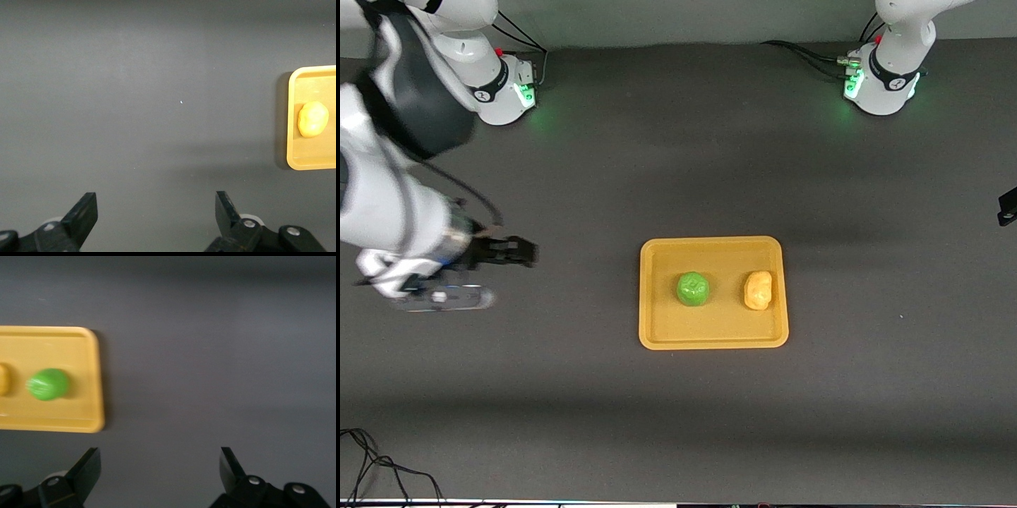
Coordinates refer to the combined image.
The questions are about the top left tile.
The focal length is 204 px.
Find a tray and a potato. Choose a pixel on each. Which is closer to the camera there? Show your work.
Tray: pixel (315, 160), depth ≈ 54.2 cm
Potato: pixel (313, 119), depth ≈ 48.9 cm
Depths: 48.9 < 54.2
Closer to the camera: potato
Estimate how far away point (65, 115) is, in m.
0.539
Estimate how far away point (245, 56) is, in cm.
51.4
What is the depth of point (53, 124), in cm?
54.2
